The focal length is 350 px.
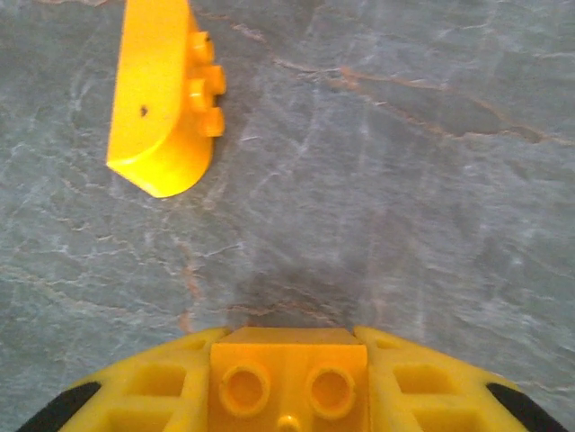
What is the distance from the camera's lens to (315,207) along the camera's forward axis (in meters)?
0.117

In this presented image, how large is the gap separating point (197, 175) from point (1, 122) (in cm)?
8.4

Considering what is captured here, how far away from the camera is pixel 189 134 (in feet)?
0.331

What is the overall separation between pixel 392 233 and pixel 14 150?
13.9cm

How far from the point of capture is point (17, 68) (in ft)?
0.449

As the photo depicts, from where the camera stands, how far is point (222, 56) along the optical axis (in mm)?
133

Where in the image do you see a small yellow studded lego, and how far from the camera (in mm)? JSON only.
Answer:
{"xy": [289, 373], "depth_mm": 72}

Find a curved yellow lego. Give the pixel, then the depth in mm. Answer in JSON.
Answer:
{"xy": [163, 100], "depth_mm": 94}

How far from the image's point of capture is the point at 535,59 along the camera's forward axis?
126 mm

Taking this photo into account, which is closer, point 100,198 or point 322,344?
point 322,344

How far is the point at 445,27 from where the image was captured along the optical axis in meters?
0.131

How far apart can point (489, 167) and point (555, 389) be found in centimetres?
6.9

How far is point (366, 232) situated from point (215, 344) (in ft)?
0.201

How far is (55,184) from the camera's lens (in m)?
0.124

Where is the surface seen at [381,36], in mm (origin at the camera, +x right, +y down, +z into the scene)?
(34, -66, 131)

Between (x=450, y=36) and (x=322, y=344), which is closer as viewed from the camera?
(x=322, y=344)

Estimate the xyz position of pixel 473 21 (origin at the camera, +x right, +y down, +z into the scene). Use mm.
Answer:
(68, -72, 131)

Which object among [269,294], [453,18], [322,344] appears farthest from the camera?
[453,18]

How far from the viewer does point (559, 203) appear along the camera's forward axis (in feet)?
0.372
